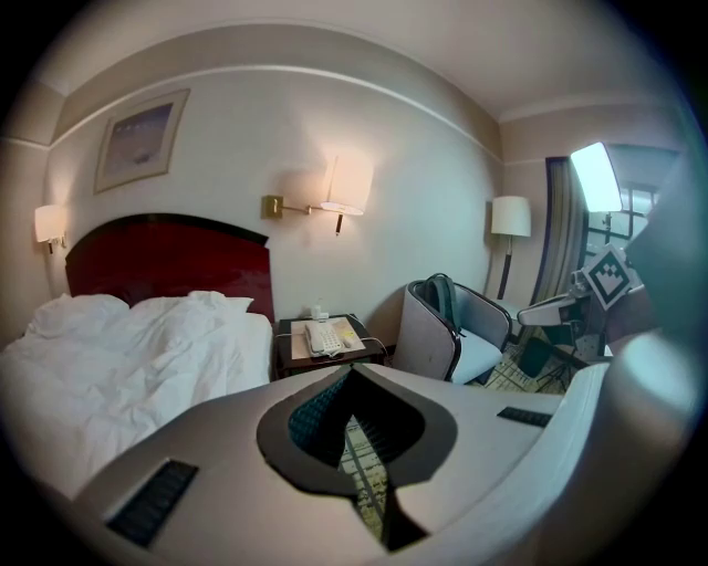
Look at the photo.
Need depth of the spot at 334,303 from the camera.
113.8 centimetres or so.
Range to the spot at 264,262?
It's 90.3 centimetres away.
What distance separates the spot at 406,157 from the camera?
That's 102.4 centimetres.
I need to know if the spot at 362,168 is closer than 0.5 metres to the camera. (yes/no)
No.
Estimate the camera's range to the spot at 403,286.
Estimated at 130.4 centimetres.
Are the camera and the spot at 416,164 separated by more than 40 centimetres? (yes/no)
Yes.
